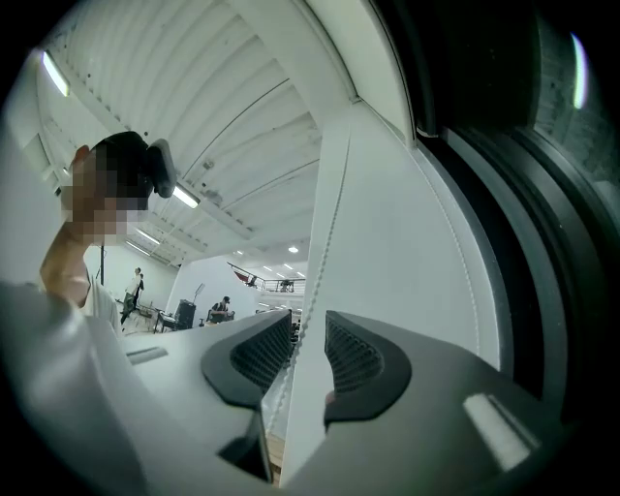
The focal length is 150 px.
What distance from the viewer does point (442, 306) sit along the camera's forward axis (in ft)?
0.360

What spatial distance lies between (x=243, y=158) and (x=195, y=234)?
2277mm

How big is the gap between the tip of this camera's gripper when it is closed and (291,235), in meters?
1.780

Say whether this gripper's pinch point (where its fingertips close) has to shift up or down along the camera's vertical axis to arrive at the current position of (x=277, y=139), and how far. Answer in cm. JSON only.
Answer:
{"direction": "up", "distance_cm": 90.1}

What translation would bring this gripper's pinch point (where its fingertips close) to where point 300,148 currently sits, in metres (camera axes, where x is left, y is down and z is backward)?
(0.078, -0.842, -0.984)

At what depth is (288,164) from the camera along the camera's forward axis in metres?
1.229

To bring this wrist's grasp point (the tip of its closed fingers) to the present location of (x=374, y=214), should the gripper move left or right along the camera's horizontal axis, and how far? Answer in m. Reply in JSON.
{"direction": "right", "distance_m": 0.101}

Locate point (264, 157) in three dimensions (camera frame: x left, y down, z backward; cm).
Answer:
(41.6, -78.0, -118.0)

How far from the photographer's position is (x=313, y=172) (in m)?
1.285

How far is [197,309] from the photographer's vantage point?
3085 millimetres

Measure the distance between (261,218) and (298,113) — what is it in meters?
1.400

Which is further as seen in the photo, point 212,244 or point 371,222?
point 212,244

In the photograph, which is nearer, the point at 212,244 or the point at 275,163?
the point at 275,163

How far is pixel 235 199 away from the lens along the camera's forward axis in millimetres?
1660

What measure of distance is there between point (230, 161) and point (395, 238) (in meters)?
1.599

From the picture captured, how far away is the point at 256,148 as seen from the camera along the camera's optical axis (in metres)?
1.108

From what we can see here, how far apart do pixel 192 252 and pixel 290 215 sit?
10.123ft

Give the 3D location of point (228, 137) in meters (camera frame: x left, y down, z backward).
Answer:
(0.721, -0.928, -1.005)

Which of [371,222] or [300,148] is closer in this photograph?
[371,222]

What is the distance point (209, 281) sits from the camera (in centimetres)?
346.9

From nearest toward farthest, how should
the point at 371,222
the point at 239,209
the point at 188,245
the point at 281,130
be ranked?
the point at 371,222 → the point at 281,130 → the point at 239,209 → the point at 188,245

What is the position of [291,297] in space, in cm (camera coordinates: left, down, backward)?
(64.8, 177.3, -457.4)

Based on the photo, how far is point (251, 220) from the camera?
6.599ft

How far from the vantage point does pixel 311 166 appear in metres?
1.226

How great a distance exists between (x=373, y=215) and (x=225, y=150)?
1519mm

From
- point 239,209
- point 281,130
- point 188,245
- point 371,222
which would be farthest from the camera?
point 188,245

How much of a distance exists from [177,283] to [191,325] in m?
1.156
